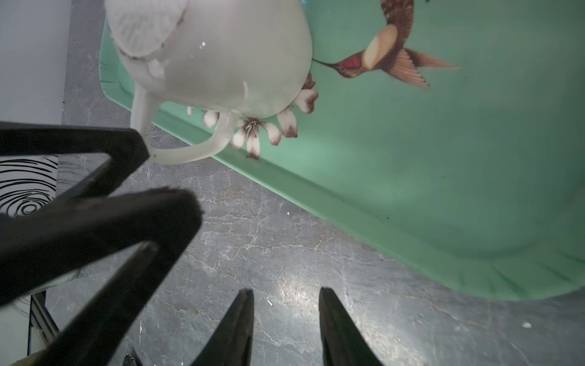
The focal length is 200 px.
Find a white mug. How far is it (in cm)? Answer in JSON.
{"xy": [214, 55], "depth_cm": 8.6}
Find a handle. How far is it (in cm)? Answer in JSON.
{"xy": [147, 103], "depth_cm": 10.4}
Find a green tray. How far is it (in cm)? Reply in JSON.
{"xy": [445, 172], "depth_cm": 11.1}
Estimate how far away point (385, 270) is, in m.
0.128
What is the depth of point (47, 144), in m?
0.076
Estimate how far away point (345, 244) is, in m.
0.139
